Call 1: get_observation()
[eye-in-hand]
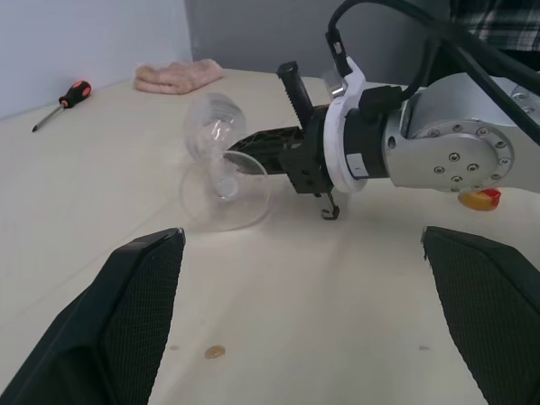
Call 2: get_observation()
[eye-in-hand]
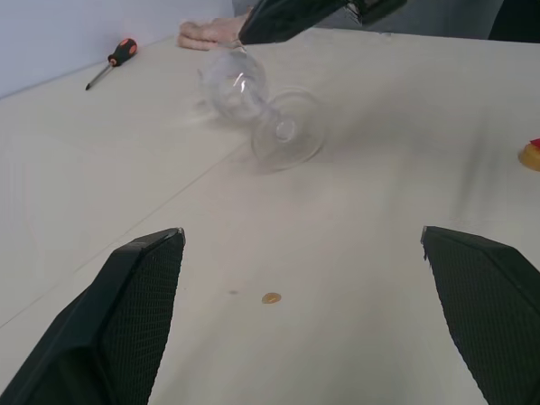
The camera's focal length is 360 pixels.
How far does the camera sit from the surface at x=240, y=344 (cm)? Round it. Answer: 19cm
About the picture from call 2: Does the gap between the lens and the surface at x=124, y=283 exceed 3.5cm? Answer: yes
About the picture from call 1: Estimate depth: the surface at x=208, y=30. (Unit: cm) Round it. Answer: 84cm
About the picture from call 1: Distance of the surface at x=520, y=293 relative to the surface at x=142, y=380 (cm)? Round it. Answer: 7cm
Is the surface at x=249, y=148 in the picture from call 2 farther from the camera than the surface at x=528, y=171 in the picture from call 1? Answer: yes
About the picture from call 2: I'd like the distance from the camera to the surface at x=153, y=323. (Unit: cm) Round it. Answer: 8cm
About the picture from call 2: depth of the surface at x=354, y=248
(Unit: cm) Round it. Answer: 23cm
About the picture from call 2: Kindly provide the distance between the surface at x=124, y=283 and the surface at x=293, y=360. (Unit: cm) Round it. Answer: 13cm
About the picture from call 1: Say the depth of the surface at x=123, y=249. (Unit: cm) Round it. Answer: 8cm
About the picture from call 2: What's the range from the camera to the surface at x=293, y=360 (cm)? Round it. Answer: 18cm
